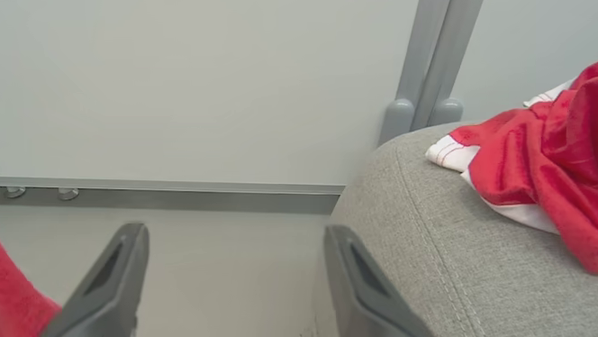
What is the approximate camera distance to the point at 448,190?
334 millimetres

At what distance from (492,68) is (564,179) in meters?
0.437

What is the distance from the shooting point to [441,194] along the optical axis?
333mm

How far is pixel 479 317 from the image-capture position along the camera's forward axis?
0.253 m

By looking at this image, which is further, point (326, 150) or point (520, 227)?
point (326, 150)

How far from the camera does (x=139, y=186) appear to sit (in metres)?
0.731

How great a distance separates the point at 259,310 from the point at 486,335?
0.424m

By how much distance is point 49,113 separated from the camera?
25.07 inches

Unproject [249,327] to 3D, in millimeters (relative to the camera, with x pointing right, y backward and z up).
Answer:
(-68, -598, -221)

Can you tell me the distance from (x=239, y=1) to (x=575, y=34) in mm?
445

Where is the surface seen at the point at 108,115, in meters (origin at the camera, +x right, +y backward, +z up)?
(-0.292, -0.650, 0.082)

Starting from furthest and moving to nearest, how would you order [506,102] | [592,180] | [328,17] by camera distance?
1. [506,102]
2. [328,17]
3. [592,180]

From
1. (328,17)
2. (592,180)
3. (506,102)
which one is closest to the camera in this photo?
(592,180)

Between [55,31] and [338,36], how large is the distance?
15.20 inches

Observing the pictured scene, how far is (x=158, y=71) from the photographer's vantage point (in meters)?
0.621

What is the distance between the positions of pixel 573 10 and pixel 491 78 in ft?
0.395

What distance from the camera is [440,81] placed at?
678mm

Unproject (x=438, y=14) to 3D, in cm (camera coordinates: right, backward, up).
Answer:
(17.7, -62.7, 19.8)

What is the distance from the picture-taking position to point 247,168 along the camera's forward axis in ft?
2.392

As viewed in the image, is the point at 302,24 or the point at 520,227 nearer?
the point at 520,227

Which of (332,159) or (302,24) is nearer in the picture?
(302,24)

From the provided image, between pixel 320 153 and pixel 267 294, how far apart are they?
0.775 ft

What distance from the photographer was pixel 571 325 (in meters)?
0.236
